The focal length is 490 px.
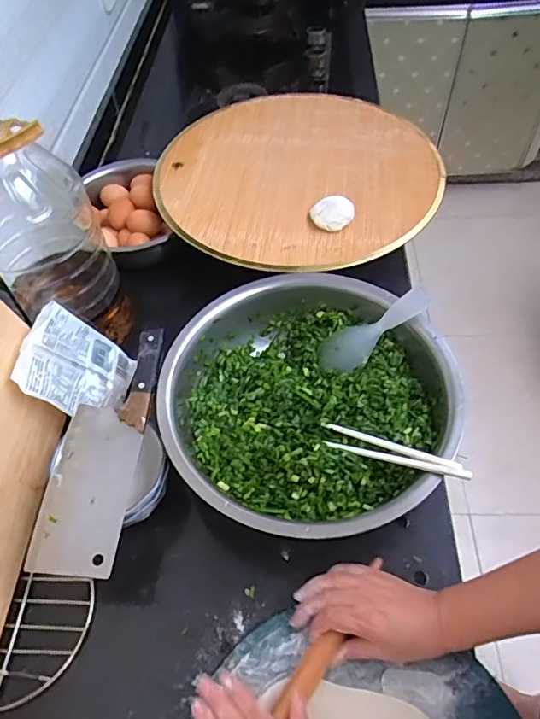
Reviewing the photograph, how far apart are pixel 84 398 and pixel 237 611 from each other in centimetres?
31.3

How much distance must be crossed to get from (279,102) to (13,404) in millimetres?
701

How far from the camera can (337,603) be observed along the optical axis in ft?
1.552

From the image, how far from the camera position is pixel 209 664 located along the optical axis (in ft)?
1.645

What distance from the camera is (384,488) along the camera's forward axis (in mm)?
538

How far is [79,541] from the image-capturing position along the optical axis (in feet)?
1.612

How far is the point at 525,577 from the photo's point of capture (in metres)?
0.409

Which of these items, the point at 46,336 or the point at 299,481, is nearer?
the point at 299,481

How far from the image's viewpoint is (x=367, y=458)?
0.545 metres

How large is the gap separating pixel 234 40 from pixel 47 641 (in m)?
1.512

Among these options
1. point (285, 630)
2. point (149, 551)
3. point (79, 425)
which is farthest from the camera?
point (149, 551)

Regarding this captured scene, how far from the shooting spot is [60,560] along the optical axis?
1.580ft

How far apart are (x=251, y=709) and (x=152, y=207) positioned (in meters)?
0.689

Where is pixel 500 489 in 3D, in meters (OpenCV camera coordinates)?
(0.655, 0.371, 1.399)

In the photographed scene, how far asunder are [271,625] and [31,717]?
250mm

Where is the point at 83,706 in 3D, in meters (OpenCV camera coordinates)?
(-0.187, 0.348, 0.492)

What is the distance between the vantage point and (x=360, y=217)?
27.96 inches

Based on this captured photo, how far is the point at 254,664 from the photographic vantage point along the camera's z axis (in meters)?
0.490

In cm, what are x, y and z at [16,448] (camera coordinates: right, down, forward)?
(-29.3, 10.3, 56.8)

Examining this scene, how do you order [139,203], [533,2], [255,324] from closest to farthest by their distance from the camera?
[255,324], [139,203], [533,2]

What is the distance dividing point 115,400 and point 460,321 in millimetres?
1360

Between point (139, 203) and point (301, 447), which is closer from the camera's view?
point (301, 447)

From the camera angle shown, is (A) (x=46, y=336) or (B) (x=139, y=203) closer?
(A) (x=46, y=336)
